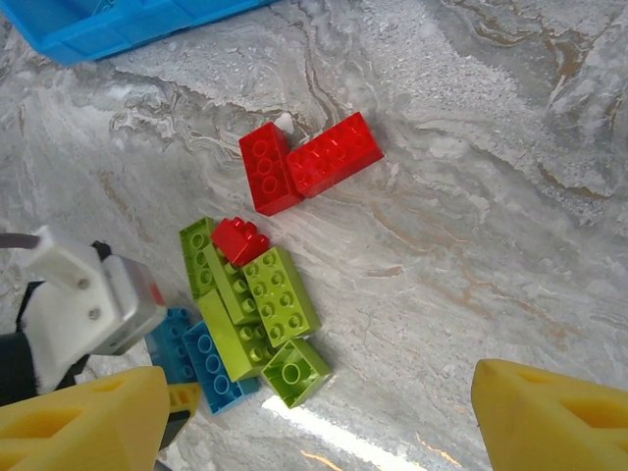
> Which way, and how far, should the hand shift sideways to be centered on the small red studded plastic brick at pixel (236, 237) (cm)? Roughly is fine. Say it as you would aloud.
Six centimetres to the left
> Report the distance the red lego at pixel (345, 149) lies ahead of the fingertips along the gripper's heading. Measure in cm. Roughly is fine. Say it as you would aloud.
Nineteen centimetres
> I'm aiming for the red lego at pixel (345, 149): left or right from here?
Right
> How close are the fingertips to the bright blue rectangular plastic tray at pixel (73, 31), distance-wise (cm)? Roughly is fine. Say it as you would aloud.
Forty-four centimetres
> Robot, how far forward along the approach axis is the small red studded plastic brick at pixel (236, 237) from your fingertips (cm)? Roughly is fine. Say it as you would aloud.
Eighteen centimetres
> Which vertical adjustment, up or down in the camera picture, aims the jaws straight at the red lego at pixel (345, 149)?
Up
